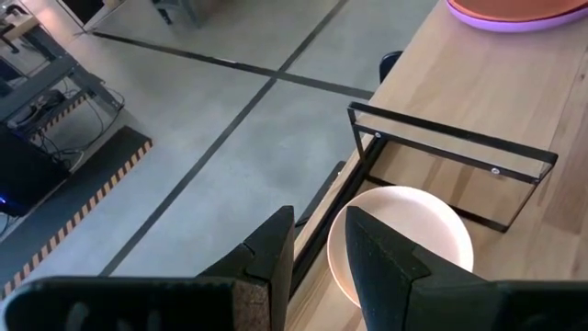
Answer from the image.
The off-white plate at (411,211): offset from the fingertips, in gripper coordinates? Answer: It's 16.0 cm to the right, 15.5 cm down and 29.8 cm forward in the gripper's frame.
